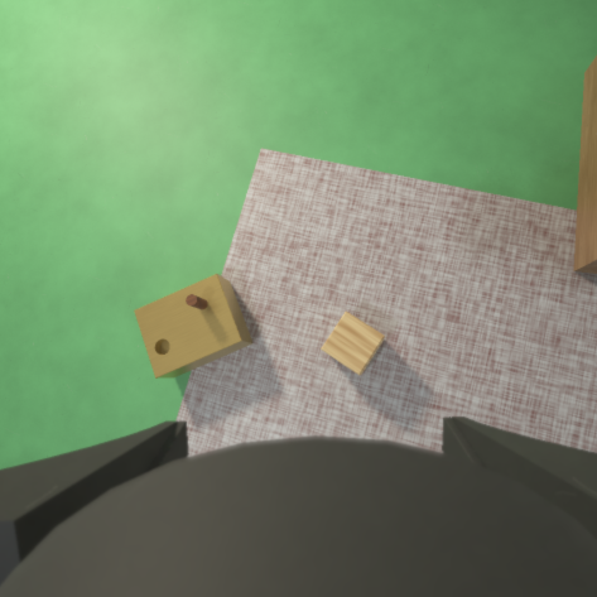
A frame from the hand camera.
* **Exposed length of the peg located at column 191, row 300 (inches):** 0.8
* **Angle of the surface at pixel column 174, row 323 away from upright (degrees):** 90
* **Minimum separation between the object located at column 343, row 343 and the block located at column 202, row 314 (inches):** 2.4
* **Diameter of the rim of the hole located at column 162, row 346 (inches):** 0.5
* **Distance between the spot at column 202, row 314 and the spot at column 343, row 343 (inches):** 4.5
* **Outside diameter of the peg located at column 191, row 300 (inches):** 0.3
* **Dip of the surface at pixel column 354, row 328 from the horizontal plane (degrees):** 0
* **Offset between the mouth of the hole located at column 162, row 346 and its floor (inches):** 0.3
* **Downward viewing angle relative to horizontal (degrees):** 76
